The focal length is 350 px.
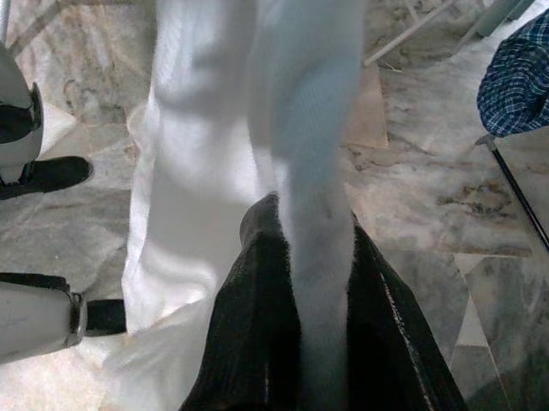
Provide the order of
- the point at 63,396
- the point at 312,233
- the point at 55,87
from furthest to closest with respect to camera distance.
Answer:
the point at 55,87 > the point at 63,396 > the point at 312,233

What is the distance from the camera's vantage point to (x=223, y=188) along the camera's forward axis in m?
0.12

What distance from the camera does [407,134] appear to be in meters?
1.01

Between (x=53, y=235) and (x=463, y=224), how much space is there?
1.01 meters

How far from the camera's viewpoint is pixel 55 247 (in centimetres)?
69.7

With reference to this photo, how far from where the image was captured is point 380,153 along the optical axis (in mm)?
971

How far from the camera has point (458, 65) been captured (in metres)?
1.16

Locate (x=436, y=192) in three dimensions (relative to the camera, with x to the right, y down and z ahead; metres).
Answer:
(0.460, -0.033, 0.980)

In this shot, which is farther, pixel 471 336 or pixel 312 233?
pixel 471 336

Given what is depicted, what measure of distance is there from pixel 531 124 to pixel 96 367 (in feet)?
2.94

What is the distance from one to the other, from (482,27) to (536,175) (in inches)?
20.63

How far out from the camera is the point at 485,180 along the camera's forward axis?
1038 mm

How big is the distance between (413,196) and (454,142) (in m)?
0.25

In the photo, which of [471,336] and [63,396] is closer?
[63,396]

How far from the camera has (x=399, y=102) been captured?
1.04 metres

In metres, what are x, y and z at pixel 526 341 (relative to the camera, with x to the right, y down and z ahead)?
(0.655, 0.356, 0.900)

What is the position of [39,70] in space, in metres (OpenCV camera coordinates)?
(-0.540, -0.308, 0.795)

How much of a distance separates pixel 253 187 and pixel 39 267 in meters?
0.74

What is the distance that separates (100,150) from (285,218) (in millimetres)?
820

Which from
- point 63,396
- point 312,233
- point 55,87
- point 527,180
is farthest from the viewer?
point 527,180

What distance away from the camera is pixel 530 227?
3.357 ft

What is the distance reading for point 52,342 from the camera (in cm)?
37.2

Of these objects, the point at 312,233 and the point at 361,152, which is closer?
the point at 312,233
